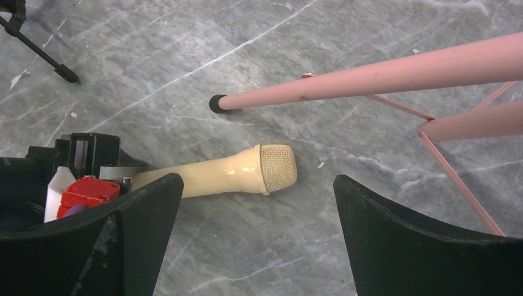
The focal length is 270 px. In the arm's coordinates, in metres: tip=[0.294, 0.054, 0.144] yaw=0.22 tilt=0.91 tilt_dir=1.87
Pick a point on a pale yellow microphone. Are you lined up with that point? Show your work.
Pale yellow microphone: pixel (256, 171)
Where the gripper would land if lowered vertically: (271, 171)
Offset right in the image ≈ -0.013 m
Offset up in the image ≈ 0.001 m
Image right, in the arm's axes = (cos(yaw), sin(yaw)) = (cos(0.22), sin(0.22)) = (0.976, 0.218)
Image up, in the arm's axes = (-sin(yaw), cos(yaw)) = (-0.218, 0.976)
Move = offset right * image right + offset up * image up = -0.013 * (0.976, 0.218) + 0.001 * (-0.218, 0.976) = (-0.013, -0.002) m
Target = tip + move = (0.294, 0.054) + (-0.013, -0.002) = (0.281, 0.052) m
Distance to move = sqrt((-0.013)^2 + (-0.002)^2) = 0.013 m
Lined up (within 0.02 m)? 0.013 < 0.02, so yes
